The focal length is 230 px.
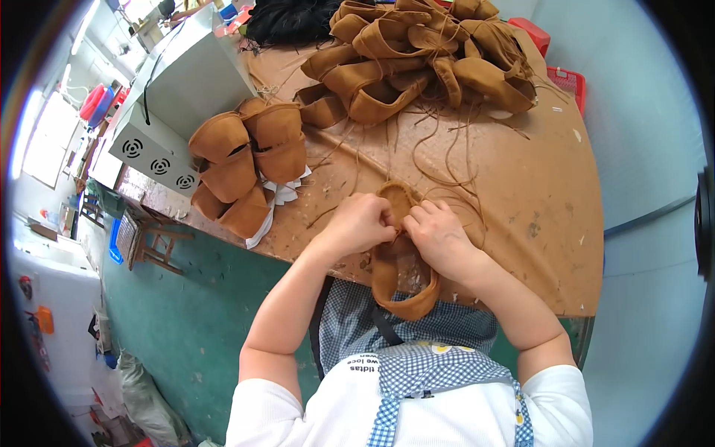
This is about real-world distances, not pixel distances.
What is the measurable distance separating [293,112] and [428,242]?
29.4cm

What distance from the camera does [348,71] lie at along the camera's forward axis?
37.0cm

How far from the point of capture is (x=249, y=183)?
34.8cm

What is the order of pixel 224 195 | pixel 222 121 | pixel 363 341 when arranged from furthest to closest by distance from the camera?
pixel 363 341
pixel 224 195
pixel 222 121

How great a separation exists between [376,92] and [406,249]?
1.170 feet

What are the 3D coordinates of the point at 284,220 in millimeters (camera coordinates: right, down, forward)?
(-151, -7, 425)

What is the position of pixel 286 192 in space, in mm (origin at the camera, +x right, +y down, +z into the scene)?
(-146, -60, 418)

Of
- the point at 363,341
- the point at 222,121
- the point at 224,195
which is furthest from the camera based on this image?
the point at 363,341

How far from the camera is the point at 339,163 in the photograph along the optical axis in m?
0.434

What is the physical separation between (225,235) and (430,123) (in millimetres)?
498

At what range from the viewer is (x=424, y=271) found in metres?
0.372

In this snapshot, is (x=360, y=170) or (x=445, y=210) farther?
(x=360, y=170)

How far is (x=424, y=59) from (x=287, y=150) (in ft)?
1.140

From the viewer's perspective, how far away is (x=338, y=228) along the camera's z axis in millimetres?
294

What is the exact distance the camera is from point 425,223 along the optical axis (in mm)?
309

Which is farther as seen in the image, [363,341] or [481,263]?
[363,341]

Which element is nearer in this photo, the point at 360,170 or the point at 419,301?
the point at 419,301

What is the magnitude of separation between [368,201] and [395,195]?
0.090m

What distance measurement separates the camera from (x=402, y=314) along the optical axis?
30.6cm

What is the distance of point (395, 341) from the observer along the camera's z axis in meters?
0.381

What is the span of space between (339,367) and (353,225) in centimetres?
19.2

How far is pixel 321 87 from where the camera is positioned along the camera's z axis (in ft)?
1.413

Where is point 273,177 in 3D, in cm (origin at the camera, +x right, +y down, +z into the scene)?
(-15.7, -8.3, 37.2)
